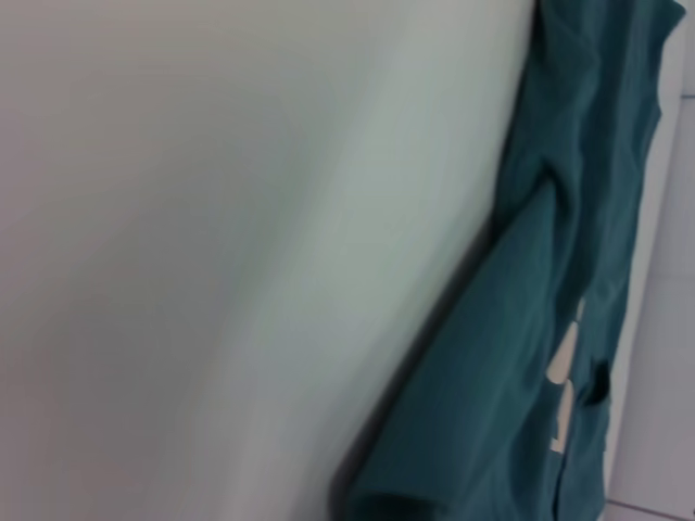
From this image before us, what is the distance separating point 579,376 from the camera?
1.556 feet

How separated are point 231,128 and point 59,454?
2.22 inches

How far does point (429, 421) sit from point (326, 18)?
10.5 centimetres

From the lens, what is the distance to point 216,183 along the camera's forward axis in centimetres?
11.0

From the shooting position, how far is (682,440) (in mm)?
951

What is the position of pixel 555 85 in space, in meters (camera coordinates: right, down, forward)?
(0.084, -0.070, 0.260)

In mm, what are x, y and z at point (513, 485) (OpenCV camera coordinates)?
(80, 103, 310)

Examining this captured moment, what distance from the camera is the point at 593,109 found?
0.39 m

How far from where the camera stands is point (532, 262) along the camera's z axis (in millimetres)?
237

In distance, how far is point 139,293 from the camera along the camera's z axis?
9.8 centimetres

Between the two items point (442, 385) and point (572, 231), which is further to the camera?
point (572, 231)

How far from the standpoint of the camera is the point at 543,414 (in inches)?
12.94

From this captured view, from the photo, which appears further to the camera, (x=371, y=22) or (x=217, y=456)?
(x=371, y=22)

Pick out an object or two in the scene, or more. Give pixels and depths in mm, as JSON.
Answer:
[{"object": "pale table", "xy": [218, 262], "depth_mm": 113}]

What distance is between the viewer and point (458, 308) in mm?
208

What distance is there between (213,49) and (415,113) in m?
0.08

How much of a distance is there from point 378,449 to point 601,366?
0.45 metres

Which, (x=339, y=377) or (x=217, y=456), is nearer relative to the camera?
(x=217, y=456)
